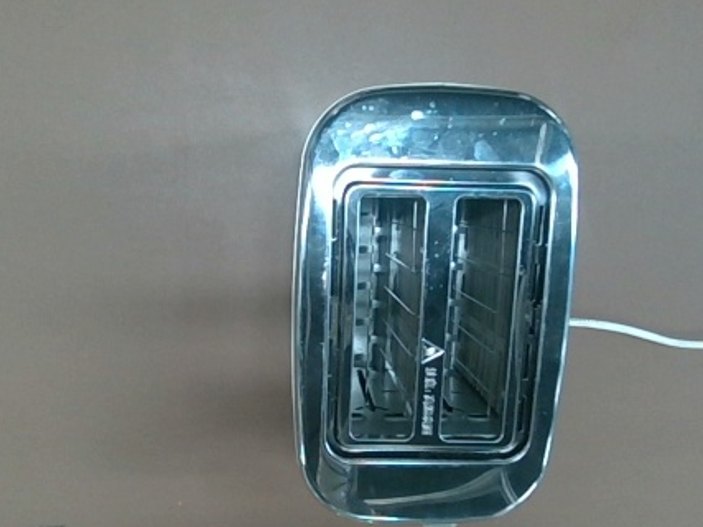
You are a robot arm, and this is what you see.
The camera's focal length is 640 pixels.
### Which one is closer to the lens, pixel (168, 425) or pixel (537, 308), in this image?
pixel (537, 308)

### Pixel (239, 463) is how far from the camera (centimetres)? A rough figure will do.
approx. 54 cm

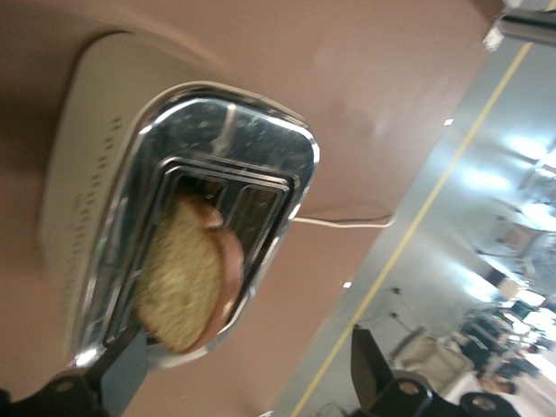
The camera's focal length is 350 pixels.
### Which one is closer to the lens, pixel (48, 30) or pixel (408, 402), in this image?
pixel (408, 402)

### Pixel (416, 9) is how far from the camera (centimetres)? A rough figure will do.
approx. 51 cm

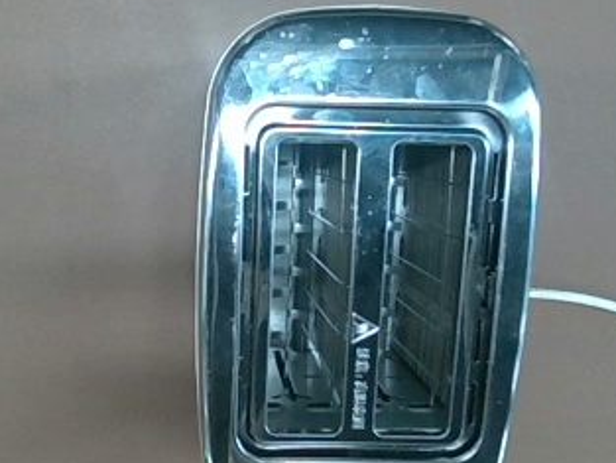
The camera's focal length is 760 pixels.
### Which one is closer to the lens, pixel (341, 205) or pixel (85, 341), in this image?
pixel (341, 205)

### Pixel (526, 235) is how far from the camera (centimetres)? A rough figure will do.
approx. 36 cm

